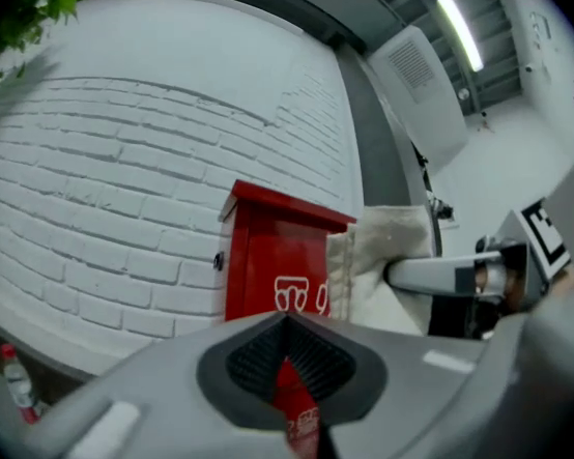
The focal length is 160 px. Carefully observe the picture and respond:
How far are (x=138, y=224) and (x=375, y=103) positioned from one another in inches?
45.00

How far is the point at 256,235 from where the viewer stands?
169 mm

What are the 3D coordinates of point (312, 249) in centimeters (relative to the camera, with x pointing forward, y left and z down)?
(20.2, -3.3, 2.6)

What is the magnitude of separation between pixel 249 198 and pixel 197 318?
0.325 m

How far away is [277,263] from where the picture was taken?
173 mm

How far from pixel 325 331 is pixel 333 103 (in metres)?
1.141

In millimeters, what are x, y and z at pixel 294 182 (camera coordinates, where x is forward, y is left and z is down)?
(517, -27, -158)

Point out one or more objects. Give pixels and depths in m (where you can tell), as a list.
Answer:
- cloth (377, 251)
- box (280, 262): 0.176 m

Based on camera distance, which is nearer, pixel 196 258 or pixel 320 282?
pixel 320 282

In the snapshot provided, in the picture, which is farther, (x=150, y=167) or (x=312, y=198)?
(x=312, y=198)

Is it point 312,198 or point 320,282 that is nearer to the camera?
point 320,282

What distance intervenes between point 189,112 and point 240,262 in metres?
0.511

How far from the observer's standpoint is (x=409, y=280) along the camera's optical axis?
0.111 meters

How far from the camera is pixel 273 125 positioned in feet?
1.697

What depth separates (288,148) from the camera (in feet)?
1.750

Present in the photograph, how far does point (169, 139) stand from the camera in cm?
32.6

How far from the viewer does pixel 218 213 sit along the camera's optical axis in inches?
14.57

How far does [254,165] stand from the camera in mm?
449
